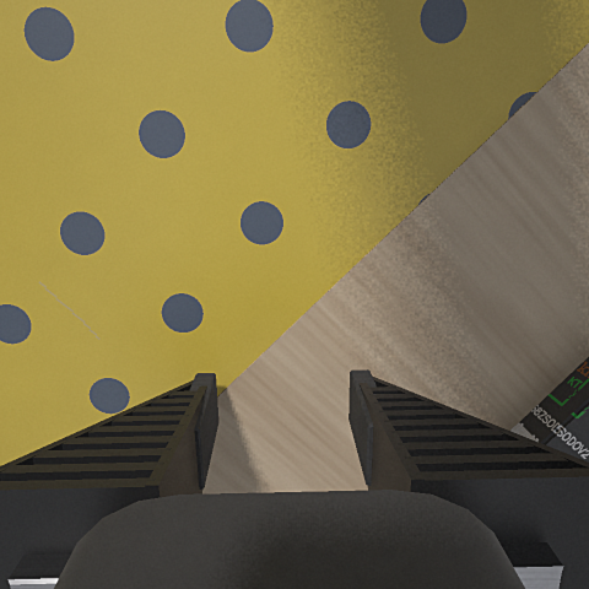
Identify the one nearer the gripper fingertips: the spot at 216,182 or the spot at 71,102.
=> The spot at 216,182.
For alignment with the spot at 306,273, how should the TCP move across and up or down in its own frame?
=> 0.3 inches to the right, 1.4 inches up.
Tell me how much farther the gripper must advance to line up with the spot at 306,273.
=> 0.3 inches.
